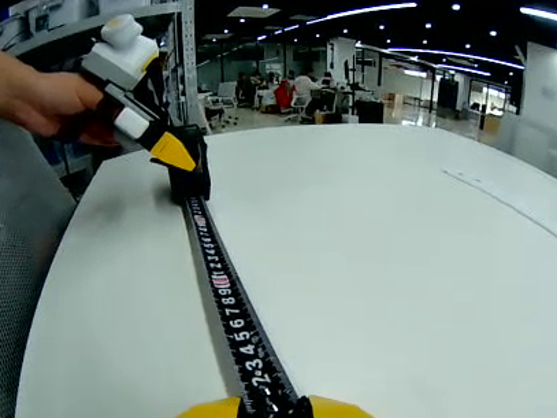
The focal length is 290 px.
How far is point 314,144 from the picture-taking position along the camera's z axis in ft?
1.88

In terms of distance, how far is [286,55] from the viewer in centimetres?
582.5

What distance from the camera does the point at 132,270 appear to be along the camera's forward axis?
21.1 cm

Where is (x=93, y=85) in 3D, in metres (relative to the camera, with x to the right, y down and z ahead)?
(-0.179, -0.132, 0.228)

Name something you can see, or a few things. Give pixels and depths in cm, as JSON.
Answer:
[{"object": "blade", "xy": [225, 300], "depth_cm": 16.6}, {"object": "case", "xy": [197, 181], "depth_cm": 31.1}]

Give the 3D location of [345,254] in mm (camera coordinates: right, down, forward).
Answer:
(54, 35, 227)

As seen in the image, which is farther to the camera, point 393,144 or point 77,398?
point 393,144

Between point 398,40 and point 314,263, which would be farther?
point 398,40

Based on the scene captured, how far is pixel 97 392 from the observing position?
0.11 m

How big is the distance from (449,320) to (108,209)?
0.38m

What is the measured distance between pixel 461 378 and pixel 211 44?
22.009ft

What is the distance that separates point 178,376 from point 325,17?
6.68 m

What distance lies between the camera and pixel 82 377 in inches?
4.62

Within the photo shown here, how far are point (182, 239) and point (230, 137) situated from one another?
0.44 meters

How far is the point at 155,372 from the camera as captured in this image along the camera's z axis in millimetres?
128

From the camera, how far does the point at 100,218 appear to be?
0.994 feet

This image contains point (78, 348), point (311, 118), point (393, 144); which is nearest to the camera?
point (78, 348)

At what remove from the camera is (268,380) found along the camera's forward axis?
11.4 centimetres
